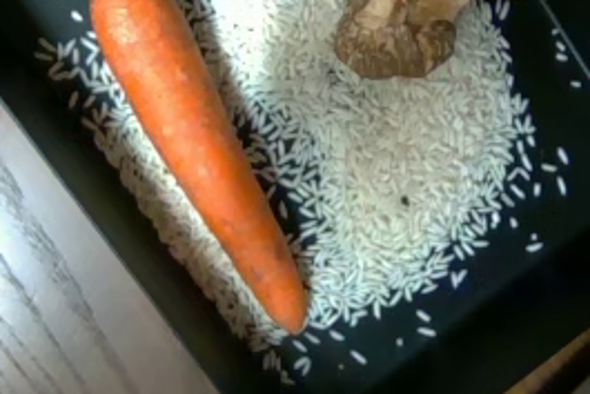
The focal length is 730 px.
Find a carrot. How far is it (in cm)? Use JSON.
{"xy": [143, 30], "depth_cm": 22.5}
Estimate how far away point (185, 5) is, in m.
0.254
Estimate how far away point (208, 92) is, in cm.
23.7
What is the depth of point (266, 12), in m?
0.257
